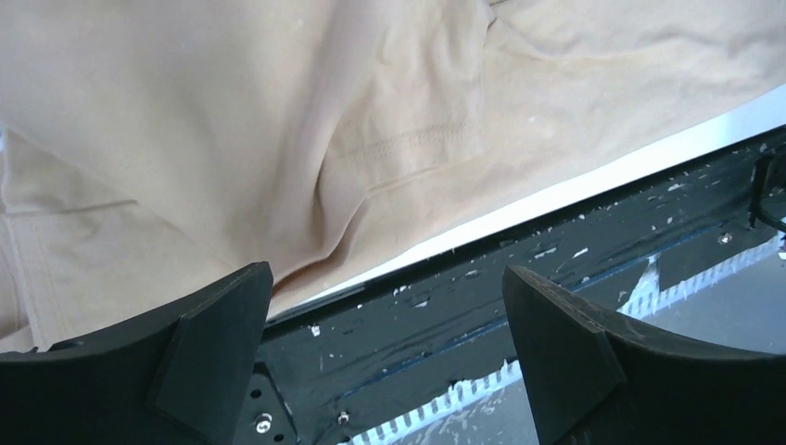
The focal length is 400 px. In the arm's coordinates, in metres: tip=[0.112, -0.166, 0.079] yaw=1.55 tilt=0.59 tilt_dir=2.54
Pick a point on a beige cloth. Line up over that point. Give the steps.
Beige cloth: pixel (293, 133)
Going straight down, the gripper lands at: (338, 209)
Offset right in the picture ≈ -0.020 m
Offset up in the picture ≈ 0.042 m
Picture right, in the arm's axes = (cos(yaw), sin(yaw)) = (cos(1.55), sin(1.55)) = (0.021, 1.000)
Picture up, in the arm's axes = (-sin(yaw), cos(yaw)) = (-1.000, 0.021)
Move = offset right × picture right + offset up × picture up = -0.020 × (0.021, 1.000) + 0.042 × (-1.000, 0.021) = (-0.042, -0.019) m
New position = tip + move = (0.112, -0.166) + (-0.042, -0.019) = (0.070, -0.185) m
Distance to move = √((-0.042)² + (-0.019)²) = 0.046 m
Lined up before the move (within 0.02 m)? 0.046 ≥ 0.02, so no
